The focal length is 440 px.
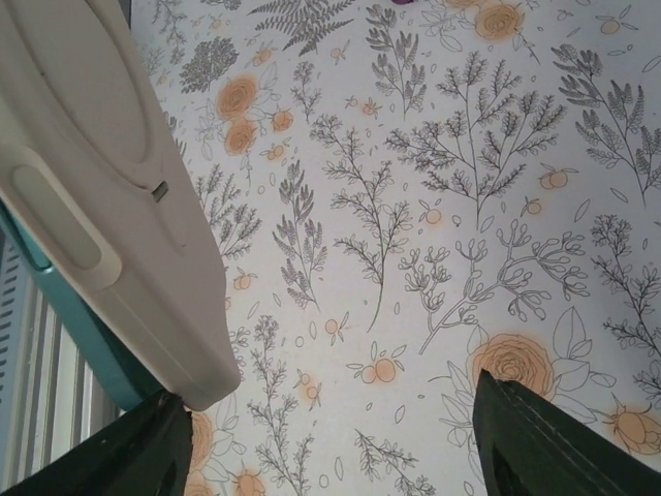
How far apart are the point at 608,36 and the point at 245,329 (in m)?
0.281

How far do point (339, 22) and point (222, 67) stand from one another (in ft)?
0.362

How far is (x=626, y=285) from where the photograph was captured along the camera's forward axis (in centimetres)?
21.1

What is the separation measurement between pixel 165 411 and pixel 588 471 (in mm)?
71

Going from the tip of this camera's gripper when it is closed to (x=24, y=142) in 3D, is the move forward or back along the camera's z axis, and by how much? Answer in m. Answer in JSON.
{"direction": "back", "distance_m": 0.023}

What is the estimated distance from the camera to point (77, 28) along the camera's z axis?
0.327ft

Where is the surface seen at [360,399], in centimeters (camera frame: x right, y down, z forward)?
(1.7, 8.5, 24.7)

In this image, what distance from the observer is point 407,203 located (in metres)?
0.273

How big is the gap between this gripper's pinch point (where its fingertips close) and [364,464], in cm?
16.3

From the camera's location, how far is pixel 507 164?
0.835 ft

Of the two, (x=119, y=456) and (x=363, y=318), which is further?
(x=363, y=318)

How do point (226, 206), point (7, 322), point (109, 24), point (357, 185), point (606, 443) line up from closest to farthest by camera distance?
point (606, 443)
point (109, 24)
point (357, 185)
point (226, 206)
point (7, 322)

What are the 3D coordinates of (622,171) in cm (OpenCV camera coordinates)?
(15.2, -4.0, 22.8)

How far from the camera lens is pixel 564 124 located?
0.813 ft

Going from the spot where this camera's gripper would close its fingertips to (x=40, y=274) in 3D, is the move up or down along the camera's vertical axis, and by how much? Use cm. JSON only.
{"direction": "up", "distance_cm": 3.0}

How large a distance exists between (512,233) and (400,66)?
5.70 inches

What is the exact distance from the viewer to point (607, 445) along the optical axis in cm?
6.4

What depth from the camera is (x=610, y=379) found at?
202 mm

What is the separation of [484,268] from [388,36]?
0.612 feet

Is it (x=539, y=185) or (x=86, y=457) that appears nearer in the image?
(x=86, y=457)

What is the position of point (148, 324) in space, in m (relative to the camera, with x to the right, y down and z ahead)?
(-0.036, 0.015, 0.088)

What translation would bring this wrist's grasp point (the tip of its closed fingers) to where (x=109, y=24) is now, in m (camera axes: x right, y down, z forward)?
(-0.061, -0.094, 0.022)

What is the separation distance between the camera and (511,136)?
25.9cm

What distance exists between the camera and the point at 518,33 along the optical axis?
0.278m

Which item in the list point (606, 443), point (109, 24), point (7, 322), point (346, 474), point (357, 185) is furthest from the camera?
point (7, 322)

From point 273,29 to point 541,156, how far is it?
0.815 feet

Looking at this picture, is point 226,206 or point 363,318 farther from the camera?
point 226,206
